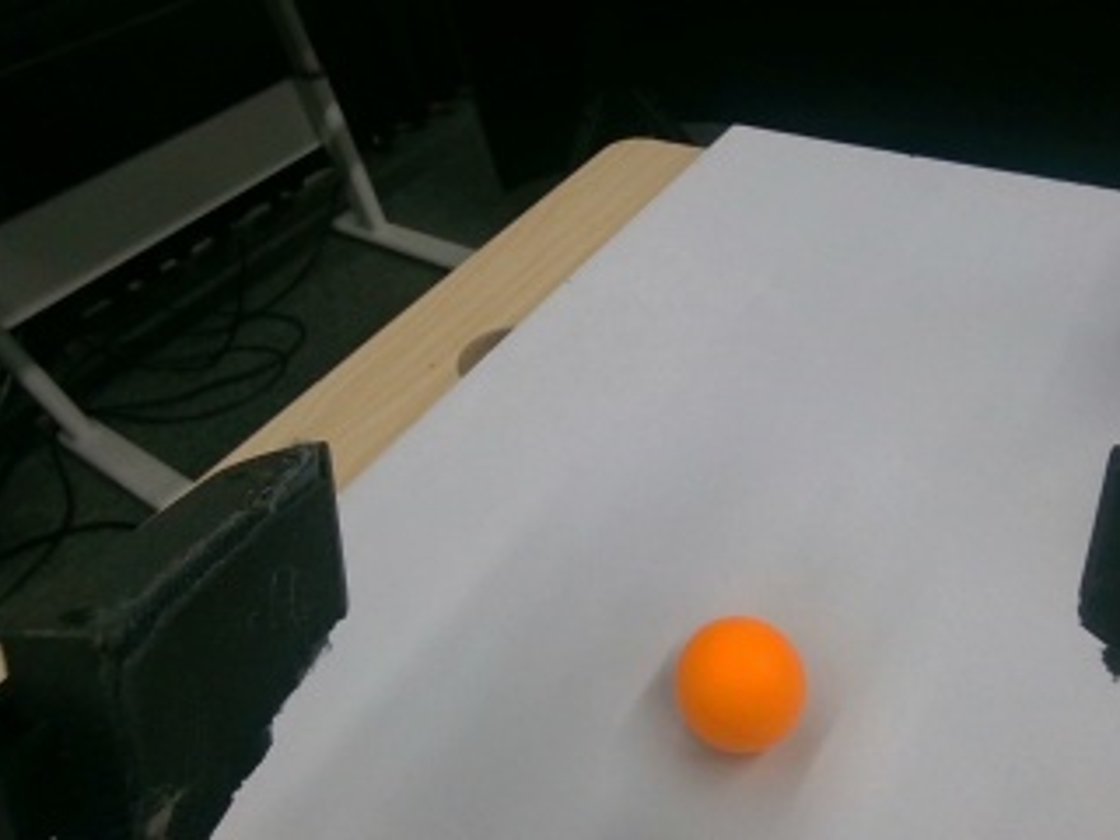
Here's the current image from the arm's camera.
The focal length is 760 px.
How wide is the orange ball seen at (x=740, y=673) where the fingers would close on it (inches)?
1.5
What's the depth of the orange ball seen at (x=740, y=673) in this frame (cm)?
22.2
